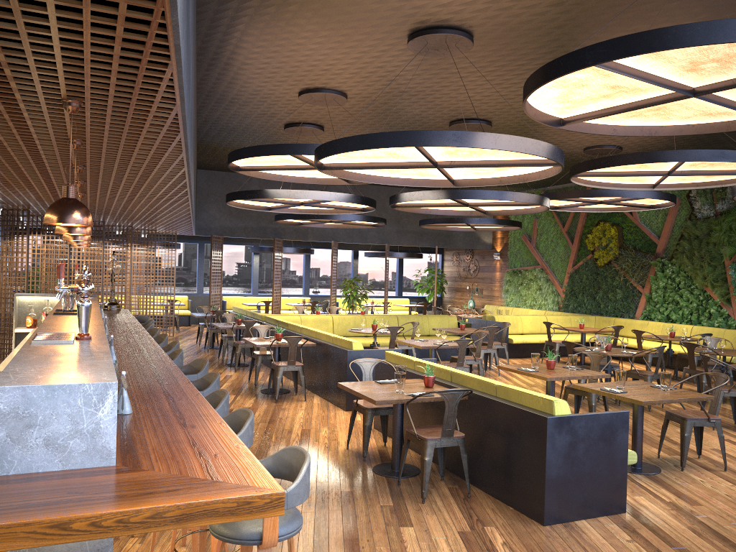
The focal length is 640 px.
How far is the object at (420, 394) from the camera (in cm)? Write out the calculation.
Opposite edges: (407, 395), (432, 393)
Physical size ≈ 22.4 cm
Size in the image = √((432 − 407)² + (395 − 393)²) = 25 px
Depth = focal length × physical size / size in the image = 640 × 22.4 / 25 = 573.4 cm
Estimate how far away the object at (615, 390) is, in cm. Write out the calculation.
Opposite edges: (600, 388), (626, 392)
Physical size ≈ 25.2 cm
Size in the image = √((626 − 600)² + (392 − 388)²) = 26 px
Depth = focal length × physical size / size in the image = 640 × 25.2 / 26 = 620.3 cm
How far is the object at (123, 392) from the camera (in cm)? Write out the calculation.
Opposite edges: (124, 371), (124, 414)
Physical size ≈ 21.3 cm
Size in the image = 414 − 371 = 43 px
Depth = focal length × physical size / size in the image = 640 × 21.3 / 43 = 317.0 cm
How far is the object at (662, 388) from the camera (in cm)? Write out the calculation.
Opposite edges: (651, 384), (678, 389)
Physical size ≈ 27.4 cm
Size in the image = √((678 − 651)² + (389 − 384)²) = 27 px
Depth = focal length × physical size / size in the image = 640 × 27.4 / 27 = 649.5 cm
